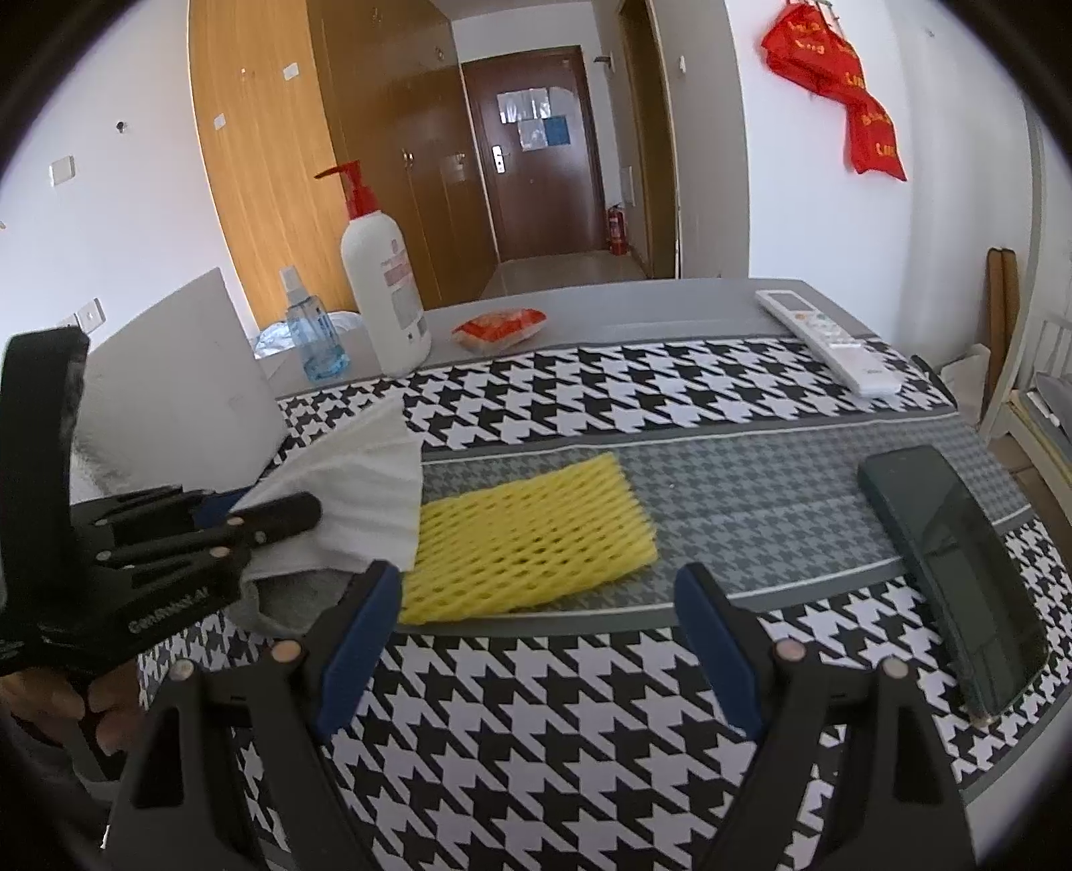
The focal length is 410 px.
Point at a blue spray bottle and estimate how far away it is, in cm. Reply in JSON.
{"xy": [311, 334], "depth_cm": 33.8}
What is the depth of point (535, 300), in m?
0.42
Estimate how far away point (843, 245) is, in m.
0.90
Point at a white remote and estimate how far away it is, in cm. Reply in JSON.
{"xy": [827, 338], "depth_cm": 24.9}
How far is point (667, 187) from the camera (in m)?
2.00
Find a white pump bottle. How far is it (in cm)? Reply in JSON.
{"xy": [388, 295], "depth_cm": 29.1}
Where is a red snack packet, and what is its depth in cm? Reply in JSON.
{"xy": [499, 327], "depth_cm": 32.1}
